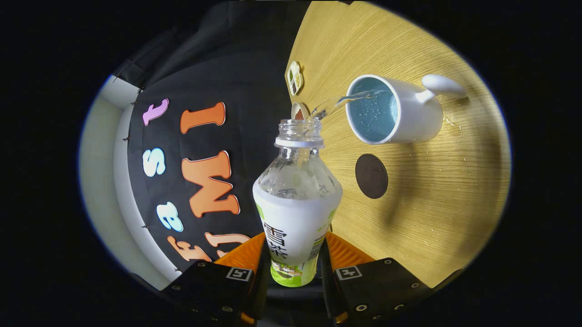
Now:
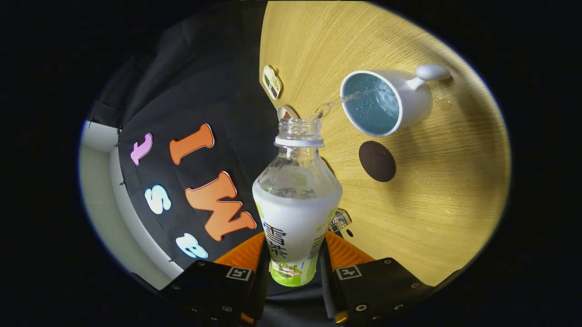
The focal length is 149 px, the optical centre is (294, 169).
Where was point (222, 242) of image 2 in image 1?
[201, 220]
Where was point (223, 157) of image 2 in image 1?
[228, 137]
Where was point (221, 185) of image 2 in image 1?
[218, 163]
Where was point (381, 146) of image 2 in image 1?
[379, 161]
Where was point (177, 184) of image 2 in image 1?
[177, 152]
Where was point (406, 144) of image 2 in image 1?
[404, 164]
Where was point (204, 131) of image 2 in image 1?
[218, 109]
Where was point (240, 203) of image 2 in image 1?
[230, 185]
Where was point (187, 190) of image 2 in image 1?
[184, 159]
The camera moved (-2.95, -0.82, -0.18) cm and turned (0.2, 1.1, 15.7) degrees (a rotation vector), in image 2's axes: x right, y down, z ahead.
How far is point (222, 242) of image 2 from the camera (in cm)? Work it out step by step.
Match in image 1: (201, 220)
Lens distortion: too large to triangulate
Depth ≈ 66.5 cm
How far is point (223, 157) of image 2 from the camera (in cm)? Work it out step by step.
Match in image 1: (228, 137)
Lens distortion: too large to triangulate
Depth ≈ 70.6 cm
